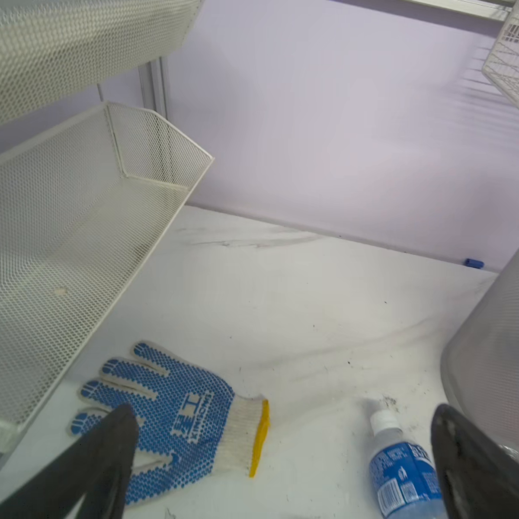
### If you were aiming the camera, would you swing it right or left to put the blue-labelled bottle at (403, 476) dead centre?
right

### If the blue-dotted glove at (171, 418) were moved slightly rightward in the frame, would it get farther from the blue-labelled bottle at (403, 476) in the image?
no

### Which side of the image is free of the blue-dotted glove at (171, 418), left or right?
right

